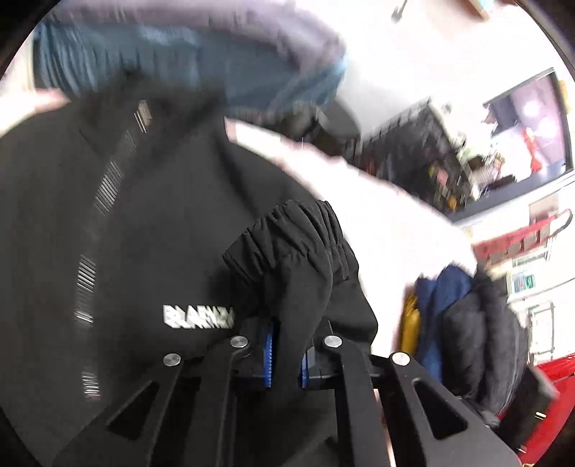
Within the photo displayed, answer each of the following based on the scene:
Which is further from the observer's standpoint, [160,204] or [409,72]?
[409,72]

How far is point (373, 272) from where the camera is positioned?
13.43 inches

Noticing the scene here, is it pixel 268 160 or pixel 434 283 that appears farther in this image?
pixel 434 283

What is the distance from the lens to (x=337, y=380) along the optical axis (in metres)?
0.064

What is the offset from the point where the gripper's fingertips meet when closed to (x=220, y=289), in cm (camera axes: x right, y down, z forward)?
(-5.6, 0.5, 4.4)

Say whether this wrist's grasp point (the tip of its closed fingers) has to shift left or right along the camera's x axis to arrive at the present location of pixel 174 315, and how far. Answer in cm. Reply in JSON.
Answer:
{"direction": "left", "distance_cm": 8.6}

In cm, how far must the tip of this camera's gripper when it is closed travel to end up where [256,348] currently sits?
5.5

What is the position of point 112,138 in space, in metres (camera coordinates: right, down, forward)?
(-0.175, -0.102, 0.149)

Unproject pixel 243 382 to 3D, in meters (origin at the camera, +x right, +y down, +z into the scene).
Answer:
(-0.015, 0.049, 0.064)

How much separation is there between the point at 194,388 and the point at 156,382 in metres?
0.015

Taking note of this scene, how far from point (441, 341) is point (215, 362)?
1.066 ft

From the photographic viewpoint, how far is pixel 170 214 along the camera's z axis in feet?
0.568

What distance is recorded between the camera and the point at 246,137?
0.294m

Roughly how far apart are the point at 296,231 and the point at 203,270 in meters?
0.097

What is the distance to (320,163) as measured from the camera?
14.15 inches

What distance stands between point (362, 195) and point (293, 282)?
1.107ft

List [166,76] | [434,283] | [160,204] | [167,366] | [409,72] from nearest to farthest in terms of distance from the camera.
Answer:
[167,366] < [160,204] < [434,283] < [166,76] < [409,72]

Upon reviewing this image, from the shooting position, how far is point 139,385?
4.8 cm

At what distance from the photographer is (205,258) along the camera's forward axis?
0.580 feet

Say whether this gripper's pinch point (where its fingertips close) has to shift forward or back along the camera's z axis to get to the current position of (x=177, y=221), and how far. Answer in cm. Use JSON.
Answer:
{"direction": "forward", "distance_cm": 4.4}

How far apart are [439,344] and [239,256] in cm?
31.0

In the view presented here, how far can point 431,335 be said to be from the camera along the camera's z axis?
0.258 metres

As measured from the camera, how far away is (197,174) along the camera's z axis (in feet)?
0.656

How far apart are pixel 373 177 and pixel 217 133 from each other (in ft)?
3.417

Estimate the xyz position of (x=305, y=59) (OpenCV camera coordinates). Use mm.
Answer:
(49, -512, 465)

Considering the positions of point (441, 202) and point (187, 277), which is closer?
point (187, 277)

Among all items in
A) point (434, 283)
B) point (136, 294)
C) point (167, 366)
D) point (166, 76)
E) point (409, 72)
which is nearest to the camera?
point (167, 366)
